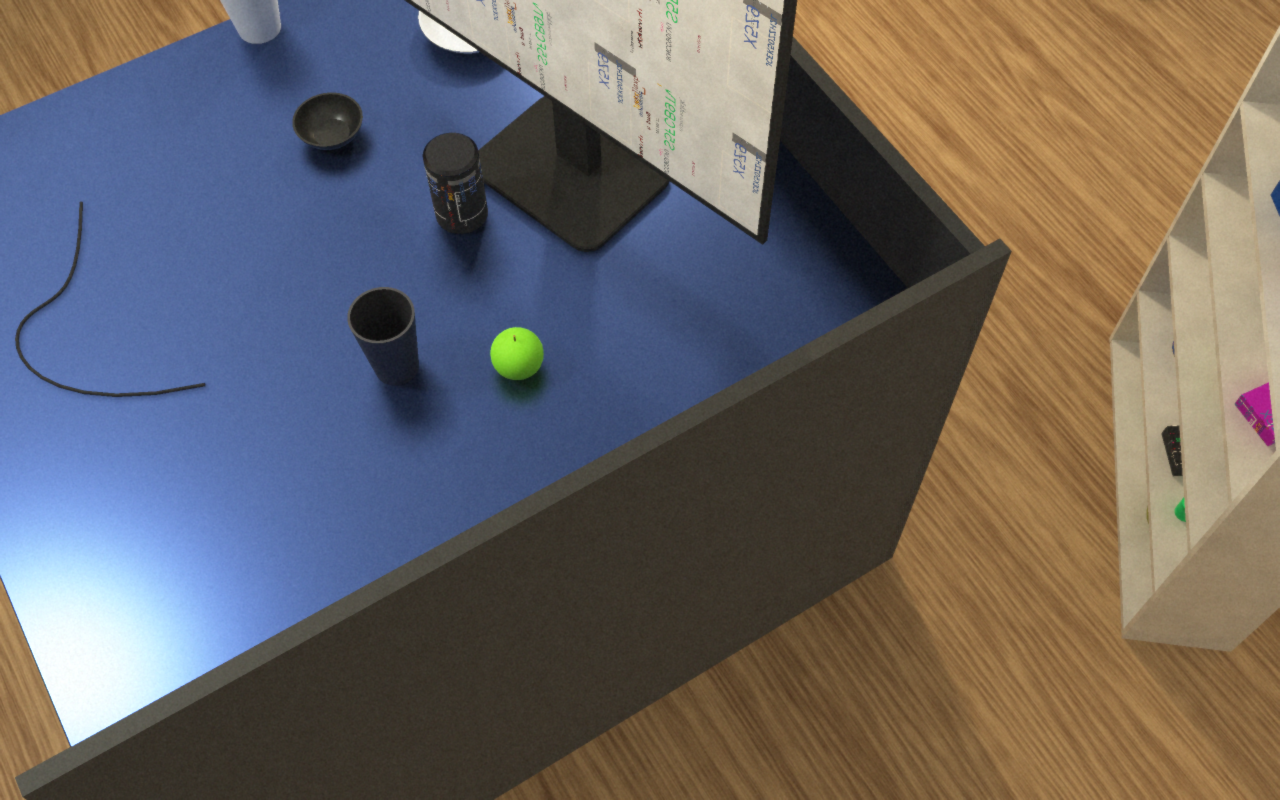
### i need the depth for the bowl located at [327, 120]
(in meters) Roughly is fine.
1.8 meters

### i need the depth for the monitor located at [637, 94]
(in meters) Roughly is fine.
1.5 meters

### i need the depth for the cup located at [385, 323]
(in meters) Roughly is fine.
1.6 meters

